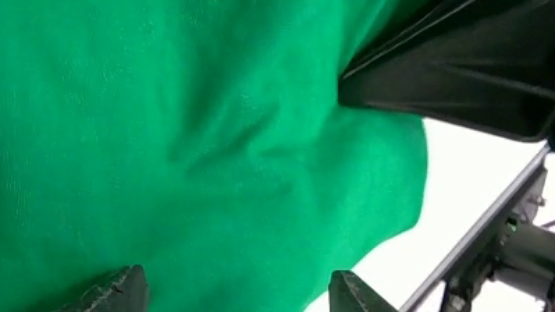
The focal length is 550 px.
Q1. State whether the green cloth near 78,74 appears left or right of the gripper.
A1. left

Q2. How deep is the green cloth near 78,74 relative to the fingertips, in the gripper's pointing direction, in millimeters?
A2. about 29 mm

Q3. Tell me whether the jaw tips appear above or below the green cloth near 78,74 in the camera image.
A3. below

